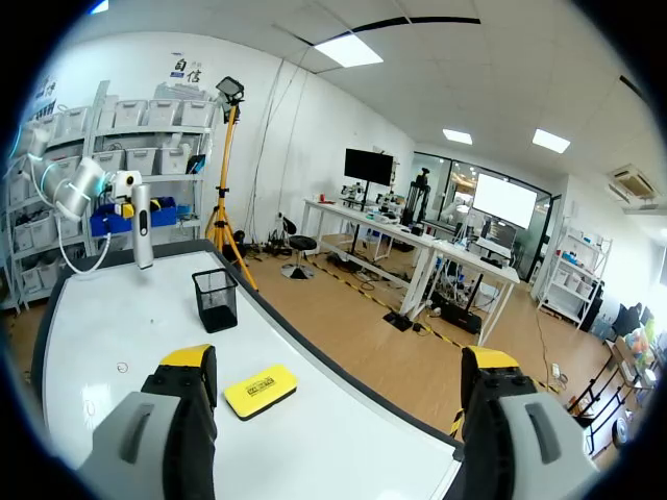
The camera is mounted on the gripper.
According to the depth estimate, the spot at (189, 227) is 6 feet from the camera.
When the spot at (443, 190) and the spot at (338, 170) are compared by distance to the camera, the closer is the spot at (338, 170).
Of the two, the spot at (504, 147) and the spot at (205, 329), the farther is the spot at (504, 147).
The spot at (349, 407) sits 1 foot from the camera.
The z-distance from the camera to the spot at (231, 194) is 8 feet.
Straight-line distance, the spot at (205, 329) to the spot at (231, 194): 8 feet.
